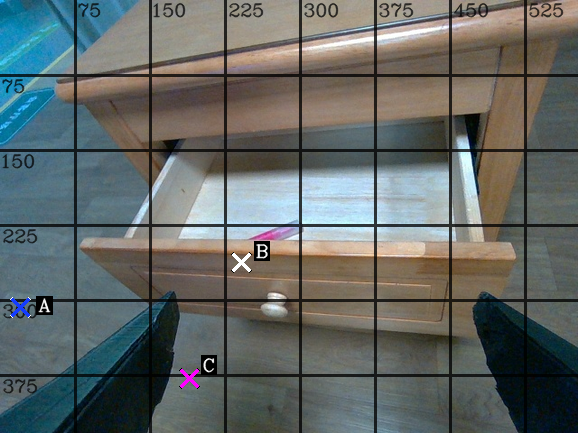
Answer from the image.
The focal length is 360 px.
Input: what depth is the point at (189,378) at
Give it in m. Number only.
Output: 0.667
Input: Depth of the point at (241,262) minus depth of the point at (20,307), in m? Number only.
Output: -0.599
